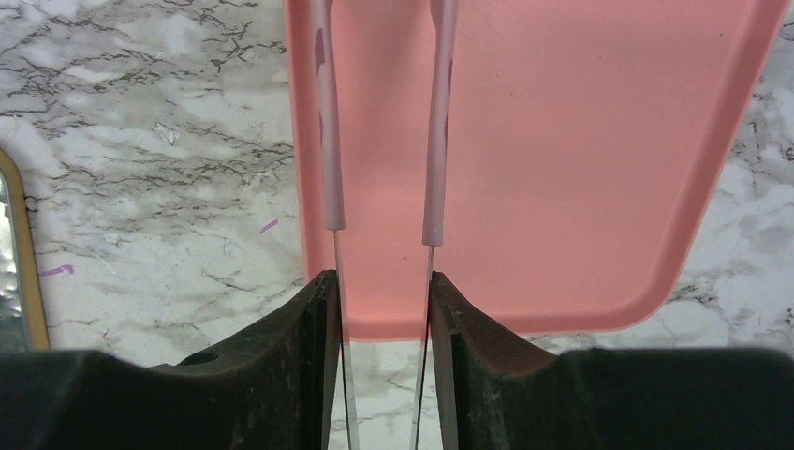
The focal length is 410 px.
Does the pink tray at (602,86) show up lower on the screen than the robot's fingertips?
No
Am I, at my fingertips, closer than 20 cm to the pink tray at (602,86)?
Yes
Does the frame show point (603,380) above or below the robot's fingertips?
Below
